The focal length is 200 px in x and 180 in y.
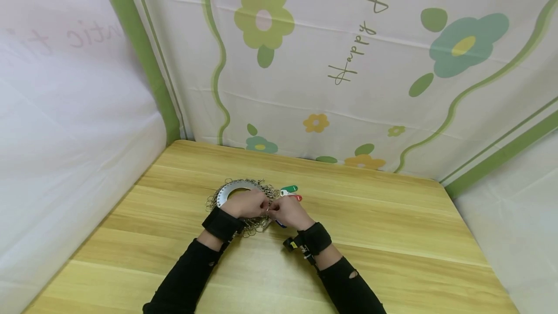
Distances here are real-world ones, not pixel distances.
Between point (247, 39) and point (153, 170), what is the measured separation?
19.50 inches

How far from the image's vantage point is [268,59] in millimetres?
478

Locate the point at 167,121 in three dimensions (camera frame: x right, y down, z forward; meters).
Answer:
(-0.353, -0.127, 0.640)

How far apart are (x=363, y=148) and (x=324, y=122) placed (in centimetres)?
17.6

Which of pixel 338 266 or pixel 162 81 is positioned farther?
pixel 162 81

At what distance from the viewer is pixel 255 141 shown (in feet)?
2.304

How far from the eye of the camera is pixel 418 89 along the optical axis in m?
0.490

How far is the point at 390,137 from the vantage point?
0.621m

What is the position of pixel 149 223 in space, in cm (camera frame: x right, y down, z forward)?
(-32.5, 18.4, 50.8)

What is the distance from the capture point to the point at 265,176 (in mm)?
668

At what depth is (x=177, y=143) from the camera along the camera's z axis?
73.6 centimetres

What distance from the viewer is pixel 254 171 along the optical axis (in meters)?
0.682

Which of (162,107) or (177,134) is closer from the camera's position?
(162,107)

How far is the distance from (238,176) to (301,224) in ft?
1.001

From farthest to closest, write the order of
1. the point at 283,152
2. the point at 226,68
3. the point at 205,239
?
the point at 283,152
the point at 226,68
the point at 205,239

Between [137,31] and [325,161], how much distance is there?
66.1cm

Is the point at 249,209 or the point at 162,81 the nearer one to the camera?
the point at 249,209

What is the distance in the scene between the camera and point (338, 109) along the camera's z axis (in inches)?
22.43

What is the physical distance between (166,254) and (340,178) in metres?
0.551

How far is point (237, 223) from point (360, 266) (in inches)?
12.52

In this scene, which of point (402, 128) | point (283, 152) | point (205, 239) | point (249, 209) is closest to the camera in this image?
point (205, 239)

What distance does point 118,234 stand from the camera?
47.9 centimetres

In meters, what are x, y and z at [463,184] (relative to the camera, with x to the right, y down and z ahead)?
(0.675, 0.111, 0.742)
